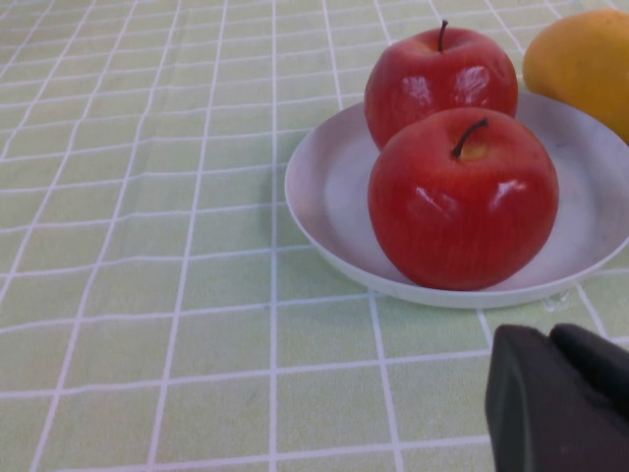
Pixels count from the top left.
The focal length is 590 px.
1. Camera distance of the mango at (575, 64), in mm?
Around 342 millimeters.
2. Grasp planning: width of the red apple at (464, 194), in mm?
Close to 78 millimeters.
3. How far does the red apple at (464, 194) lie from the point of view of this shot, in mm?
231 millimeters, roughly.
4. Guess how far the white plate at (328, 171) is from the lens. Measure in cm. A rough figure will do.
Roughly 35 centimeters from the viewpoint.
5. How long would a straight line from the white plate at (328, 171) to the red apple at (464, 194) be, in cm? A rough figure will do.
Best guess: 13 centimeters.
